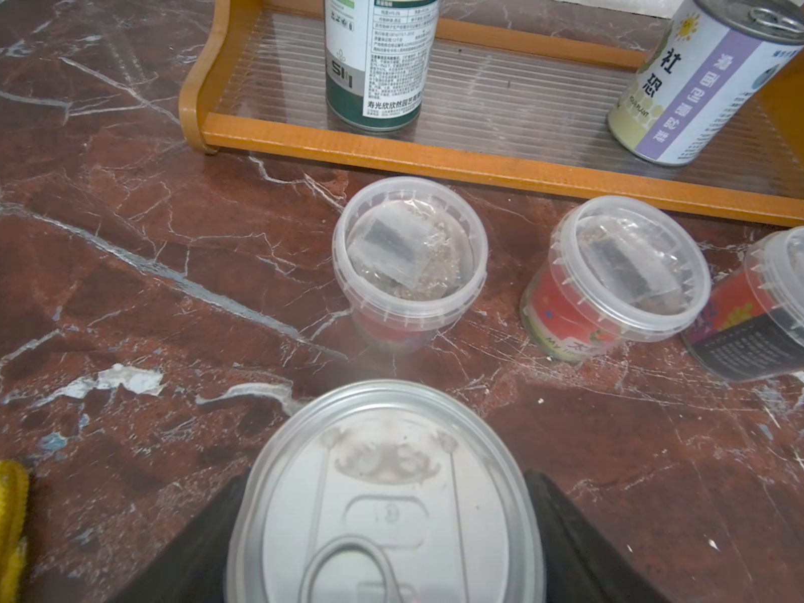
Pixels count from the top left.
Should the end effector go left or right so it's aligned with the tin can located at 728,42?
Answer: I'd say right.
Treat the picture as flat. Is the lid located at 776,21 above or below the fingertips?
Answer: The lid located at 776,21 appears above the fingertips in the picture.
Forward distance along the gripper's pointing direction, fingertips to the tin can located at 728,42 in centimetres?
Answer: Something like 18.2 cm.
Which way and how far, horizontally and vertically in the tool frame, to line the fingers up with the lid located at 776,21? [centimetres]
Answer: Go 23.6 cm to the right and 13.7 cm up.
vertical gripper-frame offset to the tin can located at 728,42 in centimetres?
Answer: Roughly 12.5 cm up.
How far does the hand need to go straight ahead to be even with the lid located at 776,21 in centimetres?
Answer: That'd be 19.1 cm.
